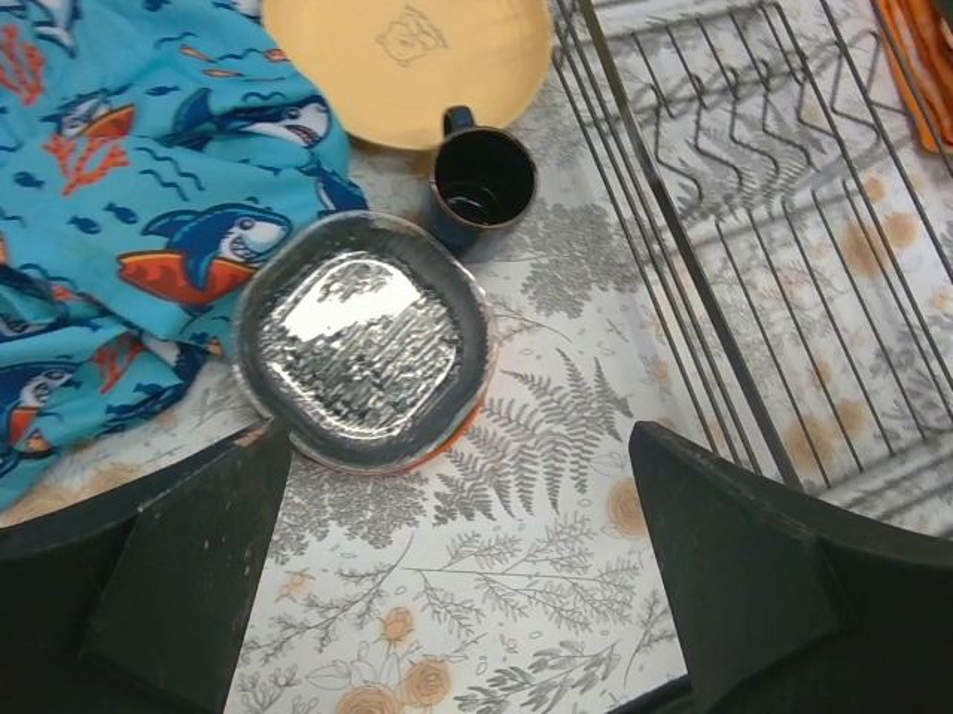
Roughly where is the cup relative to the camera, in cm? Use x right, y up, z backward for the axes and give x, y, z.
1.3, 12.1, -37.2
